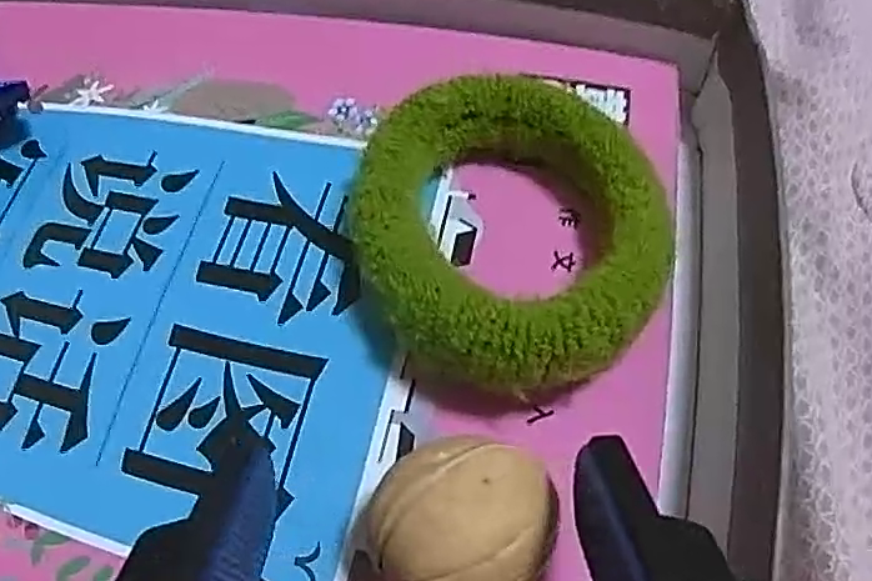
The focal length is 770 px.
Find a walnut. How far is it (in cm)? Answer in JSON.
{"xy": [464, 544], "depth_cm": 11.8}
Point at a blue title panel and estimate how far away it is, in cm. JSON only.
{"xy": [86, 312], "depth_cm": 17.3}
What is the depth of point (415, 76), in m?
0.212
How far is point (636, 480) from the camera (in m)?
0.103
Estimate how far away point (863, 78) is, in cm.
20.5
